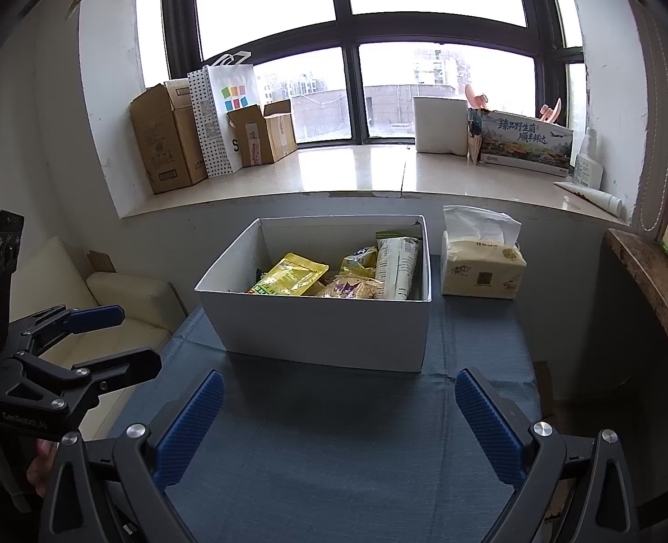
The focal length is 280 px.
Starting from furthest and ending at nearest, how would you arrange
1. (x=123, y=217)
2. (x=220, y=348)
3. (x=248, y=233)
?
(x=123, y=217) > (x=248, y=233) > (x=220, y=348)

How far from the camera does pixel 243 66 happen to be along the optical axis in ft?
2.62

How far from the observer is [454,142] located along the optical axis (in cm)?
71.0

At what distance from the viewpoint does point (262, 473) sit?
23.6 cm

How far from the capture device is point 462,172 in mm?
582

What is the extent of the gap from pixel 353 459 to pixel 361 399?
0.08 m

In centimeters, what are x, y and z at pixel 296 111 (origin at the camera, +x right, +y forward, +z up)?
(-15.1, 97.6, 64.2)

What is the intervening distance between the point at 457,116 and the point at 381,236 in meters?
0.53

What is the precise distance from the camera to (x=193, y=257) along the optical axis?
74.2cm

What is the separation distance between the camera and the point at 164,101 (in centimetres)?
64.4

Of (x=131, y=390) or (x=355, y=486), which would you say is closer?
(x=355, y=486)

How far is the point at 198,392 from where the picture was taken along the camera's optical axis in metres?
0.09

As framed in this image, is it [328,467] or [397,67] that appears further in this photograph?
[397,67]

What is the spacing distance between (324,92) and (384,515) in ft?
3.84

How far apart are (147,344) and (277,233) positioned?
68.8 cm

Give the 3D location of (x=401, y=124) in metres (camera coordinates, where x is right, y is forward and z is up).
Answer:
(0.248, 0.916, 0.552)

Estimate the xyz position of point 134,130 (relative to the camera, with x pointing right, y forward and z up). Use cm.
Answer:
(-72.4, 72.3, 53.0)

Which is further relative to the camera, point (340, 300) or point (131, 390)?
point (131, 390)

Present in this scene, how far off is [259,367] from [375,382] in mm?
161

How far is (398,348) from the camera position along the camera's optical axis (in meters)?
0.30

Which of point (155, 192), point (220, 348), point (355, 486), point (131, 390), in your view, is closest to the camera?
point (355, 486)

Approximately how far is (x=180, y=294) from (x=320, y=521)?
88.4 centimetres

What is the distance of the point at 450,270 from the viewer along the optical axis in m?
0.40
